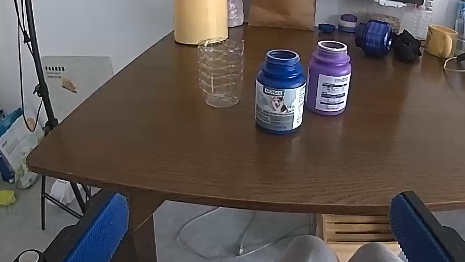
**Question:** Camera's view: is leftward or rightward the way to push the purple bottle at (329,83) so it ends up touching the cup?
**Answer:** leftward

**Question:** Suppose each object is pasted where the other one was. Is the cup now to the right or left of the purple bottle at (329,83)?
**Answer:** right

